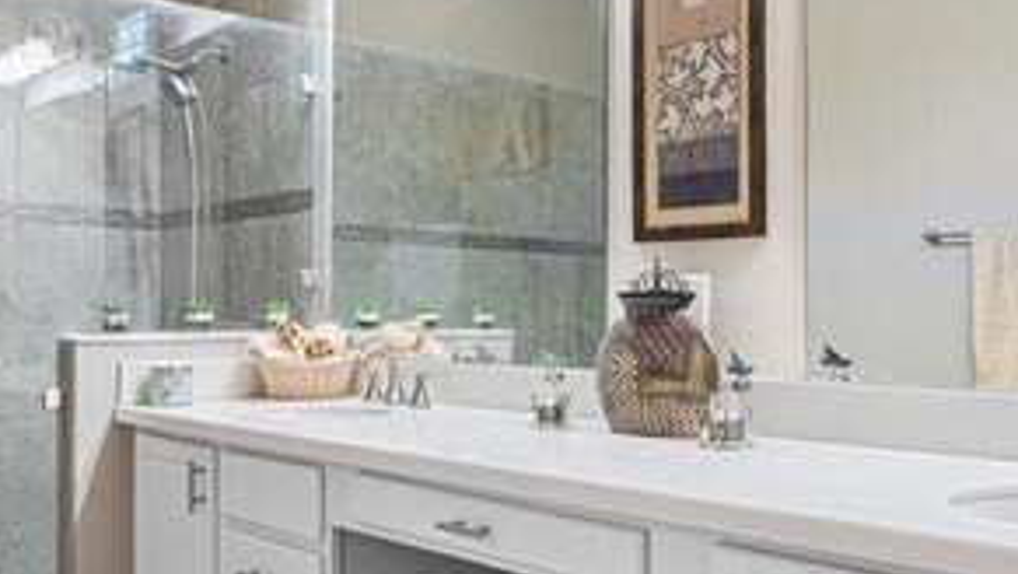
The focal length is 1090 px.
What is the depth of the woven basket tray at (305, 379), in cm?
259.2
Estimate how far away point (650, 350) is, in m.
1.83
